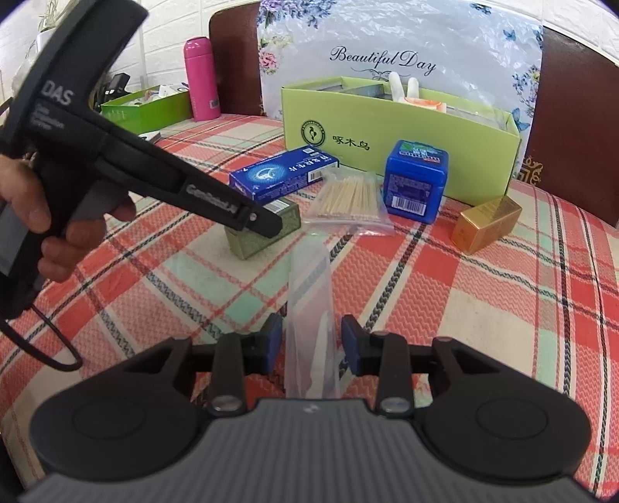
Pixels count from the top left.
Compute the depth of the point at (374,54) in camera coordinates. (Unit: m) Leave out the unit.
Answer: 0.357
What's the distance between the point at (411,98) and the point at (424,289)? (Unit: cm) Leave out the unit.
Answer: 27.8
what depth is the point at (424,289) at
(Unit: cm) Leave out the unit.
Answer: 19.0
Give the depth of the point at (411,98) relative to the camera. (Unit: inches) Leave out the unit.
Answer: 13.1
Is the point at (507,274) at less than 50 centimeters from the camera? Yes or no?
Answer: Yes
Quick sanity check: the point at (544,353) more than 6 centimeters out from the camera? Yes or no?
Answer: Yes
